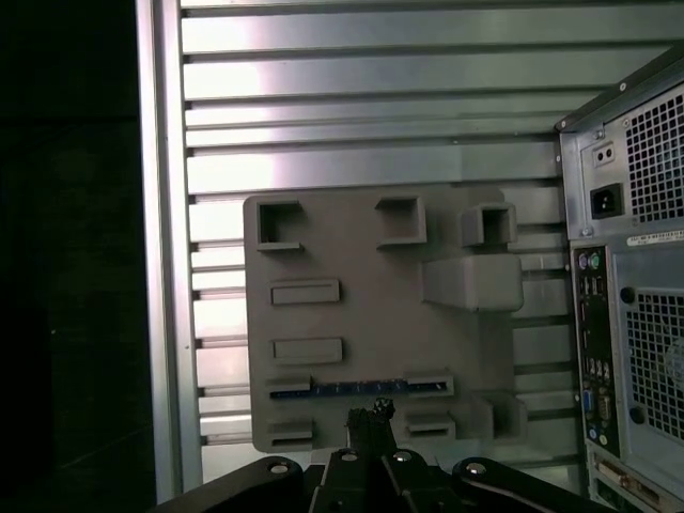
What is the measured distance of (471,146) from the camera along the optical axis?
1.178ft

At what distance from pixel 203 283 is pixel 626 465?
1.128ft

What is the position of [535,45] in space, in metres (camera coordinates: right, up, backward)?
(0.169, 0.188, -0.364)

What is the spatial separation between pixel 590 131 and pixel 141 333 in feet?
3.675

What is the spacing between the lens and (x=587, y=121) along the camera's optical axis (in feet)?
1.068

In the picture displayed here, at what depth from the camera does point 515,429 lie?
316mm

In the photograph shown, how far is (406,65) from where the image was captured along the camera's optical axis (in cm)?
35.8

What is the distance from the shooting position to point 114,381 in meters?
1.122

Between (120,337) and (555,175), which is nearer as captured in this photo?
(555,175)

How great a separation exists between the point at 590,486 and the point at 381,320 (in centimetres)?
21.9

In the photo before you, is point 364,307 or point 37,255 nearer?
point 364,307

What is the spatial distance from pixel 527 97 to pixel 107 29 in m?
1.230

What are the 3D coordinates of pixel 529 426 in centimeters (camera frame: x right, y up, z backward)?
(15.9, -14.0, -35.4)

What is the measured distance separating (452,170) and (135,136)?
1055 mm

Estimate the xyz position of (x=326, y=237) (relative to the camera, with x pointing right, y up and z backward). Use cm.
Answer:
(-1.3, 1.9, -34.5)

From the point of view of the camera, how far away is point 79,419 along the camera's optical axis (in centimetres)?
111.5

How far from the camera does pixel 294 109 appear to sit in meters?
0.354

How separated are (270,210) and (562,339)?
267 mm

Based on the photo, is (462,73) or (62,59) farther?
(62,59)

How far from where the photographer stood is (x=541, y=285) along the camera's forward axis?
0.358 meters

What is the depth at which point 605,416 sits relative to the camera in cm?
31.2
